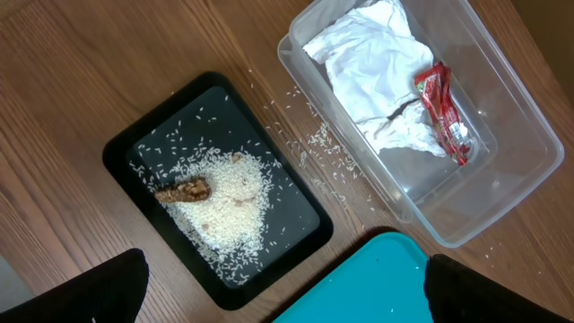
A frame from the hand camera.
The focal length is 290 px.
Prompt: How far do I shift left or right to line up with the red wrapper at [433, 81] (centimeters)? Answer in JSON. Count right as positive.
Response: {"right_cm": 19}

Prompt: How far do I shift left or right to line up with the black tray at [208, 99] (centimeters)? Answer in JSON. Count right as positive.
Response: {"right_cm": -11}

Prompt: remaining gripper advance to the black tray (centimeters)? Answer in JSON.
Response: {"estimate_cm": 32}

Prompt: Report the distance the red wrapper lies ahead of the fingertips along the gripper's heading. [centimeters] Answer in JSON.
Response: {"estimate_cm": 32}

